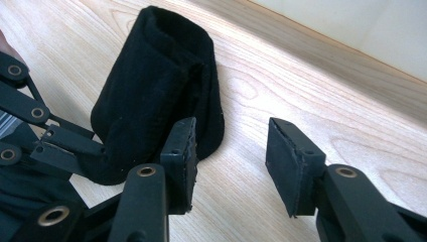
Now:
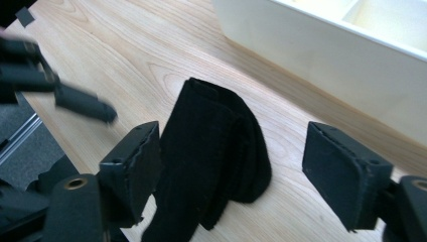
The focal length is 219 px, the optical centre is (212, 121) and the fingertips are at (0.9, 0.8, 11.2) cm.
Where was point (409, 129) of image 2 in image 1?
[395, 54]
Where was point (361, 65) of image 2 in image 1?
out of view
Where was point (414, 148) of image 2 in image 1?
[400, 81]
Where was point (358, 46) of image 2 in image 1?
out of view
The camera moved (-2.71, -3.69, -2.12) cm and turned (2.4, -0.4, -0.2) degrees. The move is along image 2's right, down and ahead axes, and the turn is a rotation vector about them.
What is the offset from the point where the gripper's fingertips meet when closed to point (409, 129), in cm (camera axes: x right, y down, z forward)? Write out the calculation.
Same point in image 1: (395, 54)
Lens distortion: small
With the camera's turn undone = (395, 54) rotated by (-2.4, 0.4, 0.2) degrees = (396, 64)
Shift in y = 64 - 129 = -65 px
Pixels from centre = 64 - 121 = -57 px
Depth = (focal length * move down - pixels from centre * move ahead) / shift = (219 * (-3.69) - (-57) * (-2.12)) / (-65) = (-808.11 - 120.84) / (-65) = -928.95 / (-65) = 14.3 cm
Right of the camera = (x - centre x) * depth / focal length = (409 - 212) * 14.3 / 219 = 12.9 cm
Down from the camera = (y - centre y) * depth / focal length = (129 - 121) * 14.3 / 219 = 0.5 cm
From the fingertips = (right, down, depth) - fingertips = (12.9, 0.5, 14.3) - (0.9, 0.8, 11.2) = (12.0, -0.3, 3.1) cm
If I closed now, would that point be between the fingertips? no
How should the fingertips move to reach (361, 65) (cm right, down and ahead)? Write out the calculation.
Same point in image 1: out of view, so can't triangulate
Depth: about 12.5 cm
Right of the camera = (x - centre x) * depth / focal length = (361 - 212) * 12.5 / 219 = 8.5 cm
Down from the camera = (y - centre y) * depth / focal length = (65 - 121) * 12.5 / 219 = -3.2 cm
From the fingertips = (right, down, depth) - fingertips = (8.5, -3.2, 12.5) - (0.9, 0.8, 11.2) = (7.6, -4.0, 1.3) cm
If I closed now, would that point be between the fingertips? no
